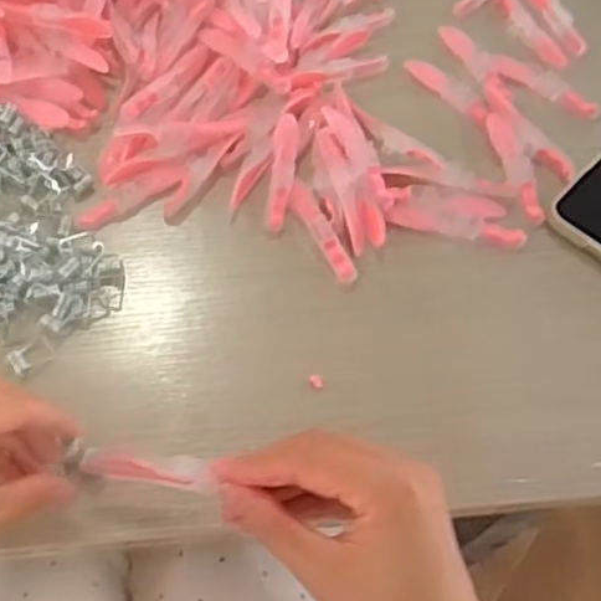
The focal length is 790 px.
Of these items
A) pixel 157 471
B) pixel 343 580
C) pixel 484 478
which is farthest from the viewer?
pixel 484 478

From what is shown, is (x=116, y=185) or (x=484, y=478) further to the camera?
(x=116, y=185)

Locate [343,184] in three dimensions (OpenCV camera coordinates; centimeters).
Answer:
(2.2, -6.6, 45.3)

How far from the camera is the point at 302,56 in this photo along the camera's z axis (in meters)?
0.51

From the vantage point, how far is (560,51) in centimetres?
53.4

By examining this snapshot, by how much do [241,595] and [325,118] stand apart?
27.2cm

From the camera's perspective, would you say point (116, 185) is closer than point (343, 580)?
No

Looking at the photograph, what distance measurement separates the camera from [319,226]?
445 millimetres

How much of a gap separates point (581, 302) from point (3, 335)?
0.31m

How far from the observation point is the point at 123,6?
51.5 centimetres

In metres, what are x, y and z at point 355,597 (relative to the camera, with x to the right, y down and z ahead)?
(0.019, 0.112, 0.310)

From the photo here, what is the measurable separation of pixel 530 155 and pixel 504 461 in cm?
18.7

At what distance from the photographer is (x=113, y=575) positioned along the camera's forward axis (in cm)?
41.2

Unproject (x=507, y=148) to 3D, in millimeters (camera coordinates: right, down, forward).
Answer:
(117, -90, 489)

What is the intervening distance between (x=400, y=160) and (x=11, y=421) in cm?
28.1

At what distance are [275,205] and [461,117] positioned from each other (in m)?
0.14

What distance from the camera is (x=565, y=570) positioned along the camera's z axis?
109.8cm

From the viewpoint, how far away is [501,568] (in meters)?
1.08

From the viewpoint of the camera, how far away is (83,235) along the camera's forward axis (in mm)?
424

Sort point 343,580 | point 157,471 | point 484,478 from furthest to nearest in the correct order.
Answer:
point 484,478 → point 157,471 → point 343,580

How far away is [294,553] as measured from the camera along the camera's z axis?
32.0 cm

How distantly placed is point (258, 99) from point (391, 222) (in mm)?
115
